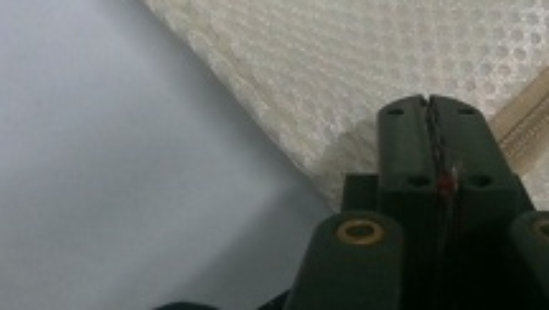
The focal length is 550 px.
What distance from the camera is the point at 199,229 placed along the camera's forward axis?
110 mm

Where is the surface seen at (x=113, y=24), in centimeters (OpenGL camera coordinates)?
(-3.4, 2.8, -12.4)

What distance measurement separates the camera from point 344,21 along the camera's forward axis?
0.415 feet

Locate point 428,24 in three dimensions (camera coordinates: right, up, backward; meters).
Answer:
(0.036, 0.031, -0.124)

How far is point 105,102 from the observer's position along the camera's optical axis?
11.8cm

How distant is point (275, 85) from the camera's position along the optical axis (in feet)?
0.356

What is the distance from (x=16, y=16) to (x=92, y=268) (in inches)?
2.20

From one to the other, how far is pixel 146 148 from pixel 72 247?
0.073 feet

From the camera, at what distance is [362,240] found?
0.226ft

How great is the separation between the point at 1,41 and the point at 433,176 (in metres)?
0.093

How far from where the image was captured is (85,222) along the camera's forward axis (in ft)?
0.362

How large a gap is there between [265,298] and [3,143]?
58mm

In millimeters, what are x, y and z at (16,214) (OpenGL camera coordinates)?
(-46, -11, -111)

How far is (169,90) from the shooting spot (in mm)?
119

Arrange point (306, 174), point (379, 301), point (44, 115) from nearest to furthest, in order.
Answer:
point (379, 301) < point (306, 174) < point (44, 115)

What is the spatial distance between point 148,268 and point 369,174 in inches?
1.75

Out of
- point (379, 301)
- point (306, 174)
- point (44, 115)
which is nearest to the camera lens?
point (379, 301)

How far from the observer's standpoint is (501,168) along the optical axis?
75 millimetres

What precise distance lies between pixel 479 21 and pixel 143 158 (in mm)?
76

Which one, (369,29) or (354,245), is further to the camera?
(369,29)

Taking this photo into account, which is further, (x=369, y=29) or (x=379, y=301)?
(x=369, y=29)

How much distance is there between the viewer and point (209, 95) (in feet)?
0.391
